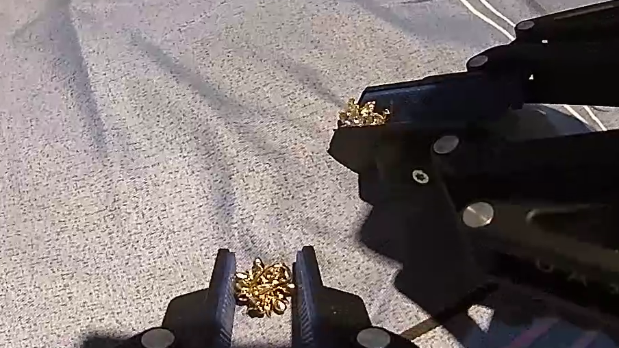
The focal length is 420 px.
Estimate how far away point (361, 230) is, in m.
0.13
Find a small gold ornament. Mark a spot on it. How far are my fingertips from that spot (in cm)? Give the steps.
Where the fingertips would meet: at (267, 262), depth ≈ 13.1 cm
Small gold ornament: at (263, 288), depth ≈ 11.8 cm
Ahead = object depth - fingertip depth = 11.8 - 13.1 = -1.3 cm
Right of the fingertips ≈ -0.1 cm
Down from the fingertips ≈ 0.5 cm
Distance = sqrt(ahead^2 + right^2 + down^2) = sqrt((-1.3)^2 + (-0.1)^2 + 0.5^2) = 1.4 cm
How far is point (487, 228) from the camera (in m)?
0.08
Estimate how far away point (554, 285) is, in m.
0.07
